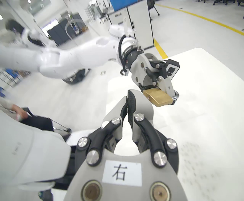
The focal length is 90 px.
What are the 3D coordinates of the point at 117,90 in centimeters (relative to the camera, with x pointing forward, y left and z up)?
(54.7, 3.3, 3.5)

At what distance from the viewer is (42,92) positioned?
3030mm

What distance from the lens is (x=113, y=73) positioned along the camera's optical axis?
201.8cm

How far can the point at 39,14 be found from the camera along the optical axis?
151.83 inches

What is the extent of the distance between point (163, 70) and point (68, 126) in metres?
1.864

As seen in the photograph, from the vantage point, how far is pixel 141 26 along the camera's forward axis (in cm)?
176.3

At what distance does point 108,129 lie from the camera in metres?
0.080

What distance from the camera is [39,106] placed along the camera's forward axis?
8.288 ft

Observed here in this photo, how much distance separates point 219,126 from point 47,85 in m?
4.324

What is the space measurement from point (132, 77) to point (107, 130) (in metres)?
0.175

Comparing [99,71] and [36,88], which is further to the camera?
[36,88]

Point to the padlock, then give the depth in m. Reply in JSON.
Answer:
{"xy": [158, 97], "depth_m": 0.161}

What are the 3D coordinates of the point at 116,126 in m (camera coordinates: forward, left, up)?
(0.082, 0.007, -0.028)

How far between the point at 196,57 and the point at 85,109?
170.9 cm

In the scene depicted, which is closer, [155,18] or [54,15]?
[155,18]

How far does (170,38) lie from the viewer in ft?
6.792

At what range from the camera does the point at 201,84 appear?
14.09 inches

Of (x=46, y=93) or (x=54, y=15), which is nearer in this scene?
(x=46, y=93)
